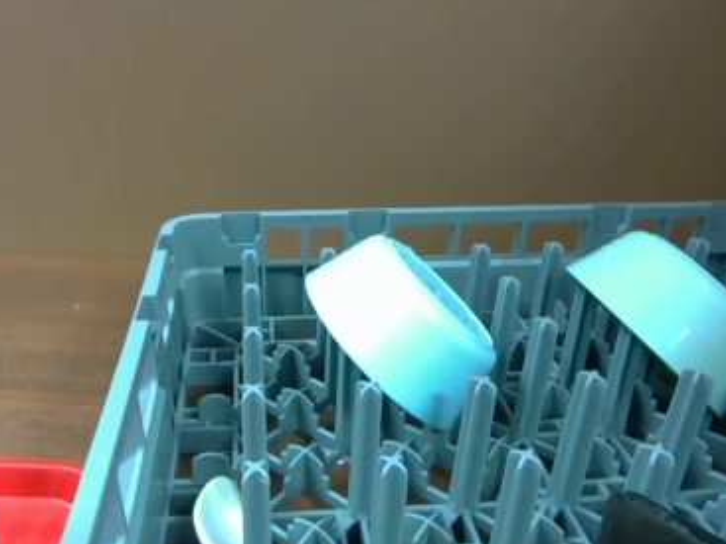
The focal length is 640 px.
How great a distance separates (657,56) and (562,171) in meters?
0.118

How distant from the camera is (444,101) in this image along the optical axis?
57.9cm

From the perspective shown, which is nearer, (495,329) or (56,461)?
(56,461)

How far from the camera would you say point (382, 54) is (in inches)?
22.06

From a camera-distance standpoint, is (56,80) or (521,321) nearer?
(521,321)

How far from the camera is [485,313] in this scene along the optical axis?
1.627 feet

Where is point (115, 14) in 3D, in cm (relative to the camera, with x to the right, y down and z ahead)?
(-21.4, -22.3, 53.9)

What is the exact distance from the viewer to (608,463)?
14.30 inches

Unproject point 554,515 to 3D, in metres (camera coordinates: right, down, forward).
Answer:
(0.097, 0.124, 0.335)

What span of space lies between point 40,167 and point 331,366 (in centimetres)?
38.0

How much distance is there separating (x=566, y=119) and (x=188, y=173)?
1.133ft

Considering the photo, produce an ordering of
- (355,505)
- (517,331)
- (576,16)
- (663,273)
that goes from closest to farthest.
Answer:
(355,505) < (663,273) < (517,331) < (576,16)

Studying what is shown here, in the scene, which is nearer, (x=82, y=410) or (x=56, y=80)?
(x=82, y=410)

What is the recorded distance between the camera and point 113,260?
62.5 cm

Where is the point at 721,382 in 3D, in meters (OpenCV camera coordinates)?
(0.186, 0.058, 0.355)

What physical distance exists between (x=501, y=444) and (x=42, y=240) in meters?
0.497

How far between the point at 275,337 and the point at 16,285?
0.272 metres

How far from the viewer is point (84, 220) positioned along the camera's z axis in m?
0.614

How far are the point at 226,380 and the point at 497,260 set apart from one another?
0.222 m

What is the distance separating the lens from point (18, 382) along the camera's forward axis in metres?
0.430

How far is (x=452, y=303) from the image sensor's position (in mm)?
381

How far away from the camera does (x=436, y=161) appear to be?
600mm

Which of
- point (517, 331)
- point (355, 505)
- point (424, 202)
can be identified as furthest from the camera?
point (424, 202)
